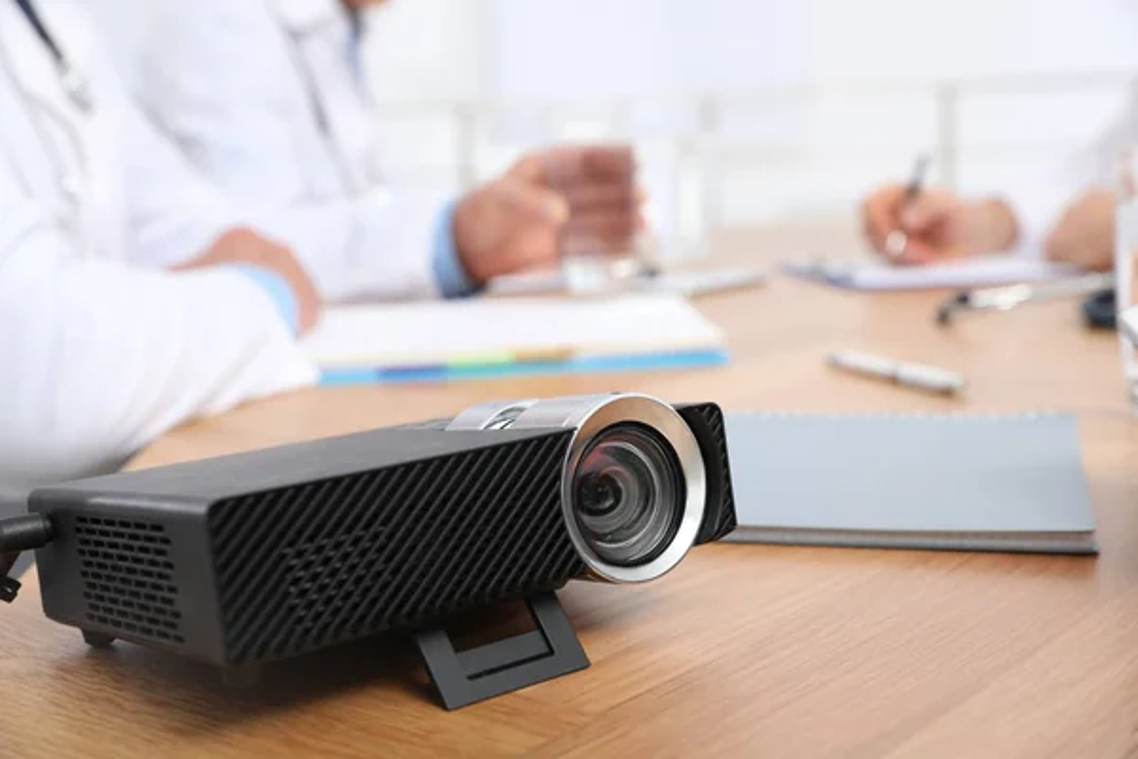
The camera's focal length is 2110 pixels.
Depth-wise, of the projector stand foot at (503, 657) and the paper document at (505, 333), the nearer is the projector stand foot.
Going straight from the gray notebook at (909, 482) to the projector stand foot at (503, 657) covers twenty-one centimetres.
